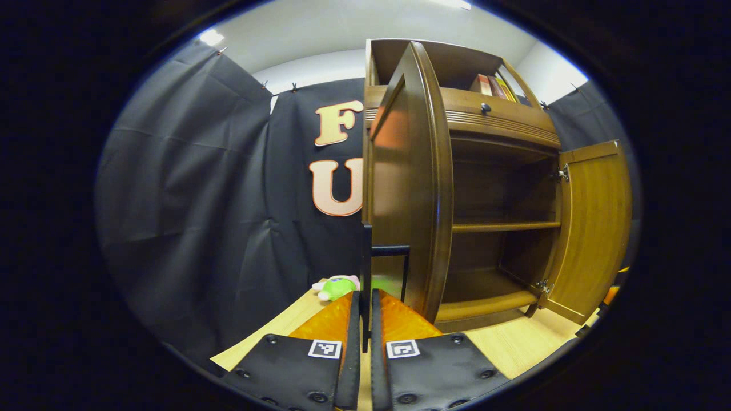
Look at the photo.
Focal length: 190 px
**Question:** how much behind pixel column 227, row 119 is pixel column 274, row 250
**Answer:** 30.8 centimetres

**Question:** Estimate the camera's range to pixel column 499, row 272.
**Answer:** 60.2 centimetres

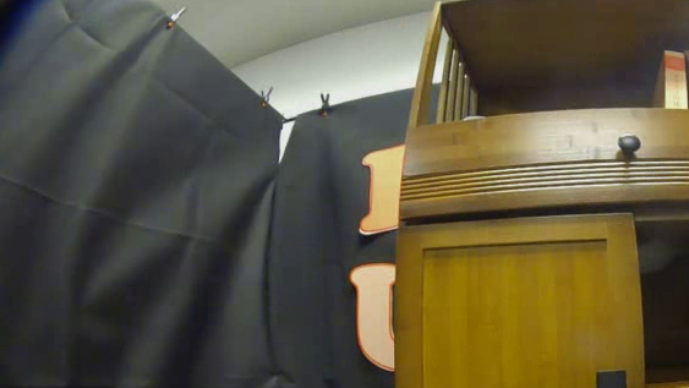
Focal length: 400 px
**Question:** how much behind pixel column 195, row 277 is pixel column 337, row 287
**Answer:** 15.6 centimetres

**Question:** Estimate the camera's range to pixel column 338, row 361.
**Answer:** 105.9 centimetres

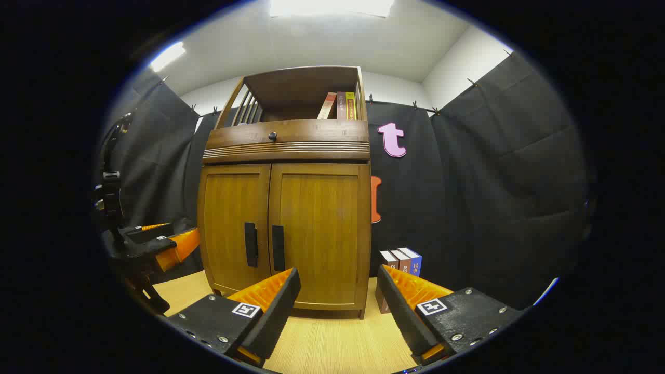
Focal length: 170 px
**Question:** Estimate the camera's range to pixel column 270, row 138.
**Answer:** 45.1 centimetres

